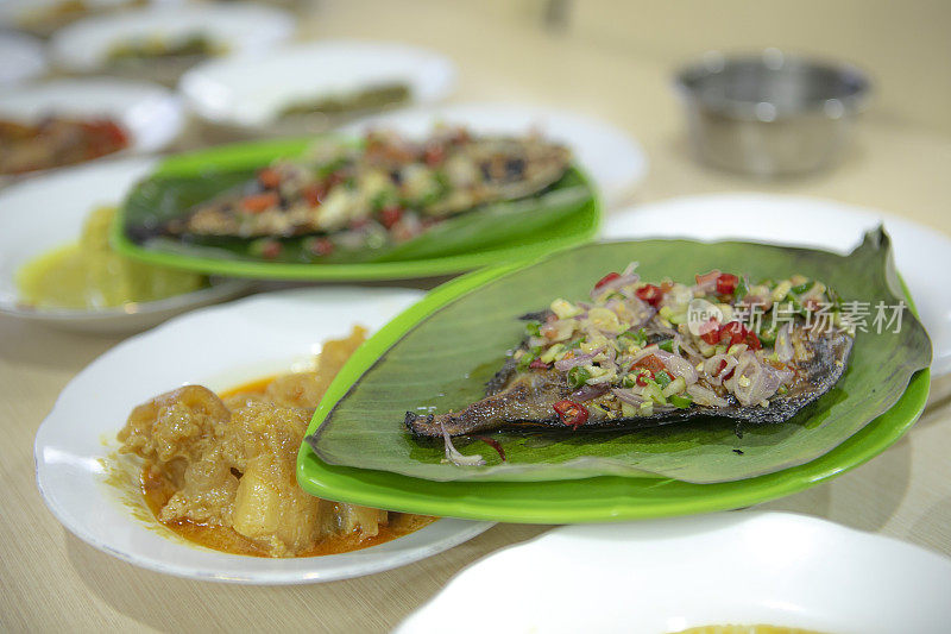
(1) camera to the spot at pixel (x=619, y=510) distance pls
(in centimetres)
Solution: 47 cm
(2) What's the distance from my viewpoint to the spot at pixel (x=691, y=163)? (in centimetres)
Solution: 91 cm
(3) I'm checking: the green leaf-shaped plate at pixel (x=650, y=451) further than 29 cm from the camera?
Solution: yes
